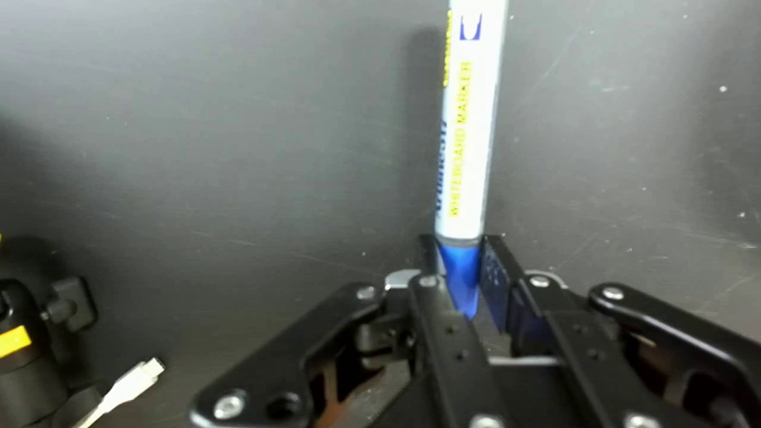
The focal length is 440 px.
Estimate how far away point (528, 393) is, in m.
0.087
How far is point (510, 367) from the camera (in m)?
0.095
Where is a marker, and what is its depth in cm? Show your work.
Location: (458, 168)
Opposite edges: (439, 154), (490, 158)
Apparent size = sqrt((490 - 439)^2 + (158 - 154)^2) = 51 px
Actual size ≈ 1.7 cm
Depth = focal length * actual size / apparent size = 440 * 1.7 / 51 = 14.7 cm
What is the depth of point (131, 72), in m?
0.180
